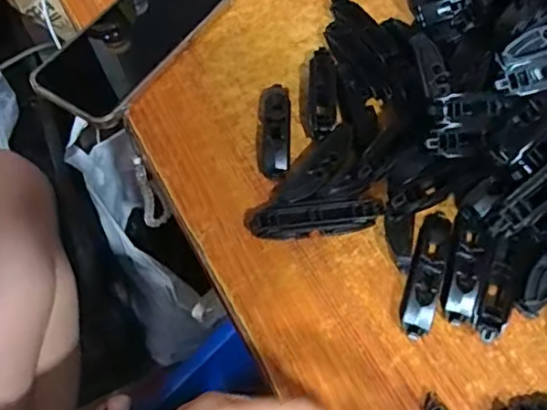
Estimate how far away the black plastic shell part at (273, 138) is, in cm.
40.9
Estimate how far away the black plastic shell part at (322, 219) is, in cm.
36.2
